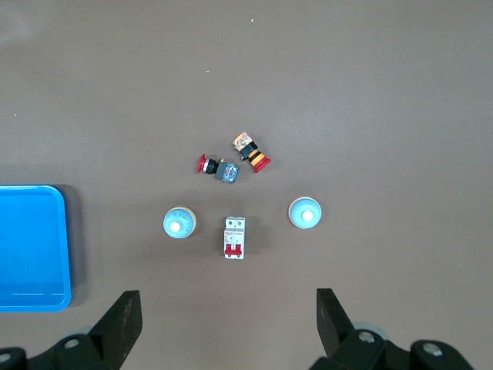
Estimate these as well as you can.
1. In this picture, how far from the camera is the white circuit breaker at <233, 237>? [centimeters]
approximately 54.7 cm
2. Would you mind estimating how wide the white circuit breaker at <233, 237> is? [centimeters]
approximately 3.8 cm
3. Based on this photo, what's the distance between the orange-and-red switch at <251, 153> and the red-capped push button at <219, 168>? [centimeters]
approximately 6.7 cm
4. Measure longest side of the white circuit breaker at <233, 237>. [centimeters]
approximately 7.7 cm
5. Depth estimate for the orange-and-red switch at <251, 153>, please. [centimeters]
approximately 57.2 cm
6. How far into the scene is the red-capped push button at <219, 168>, counting from the camera? [centimeters]
approximately 57.1 cm
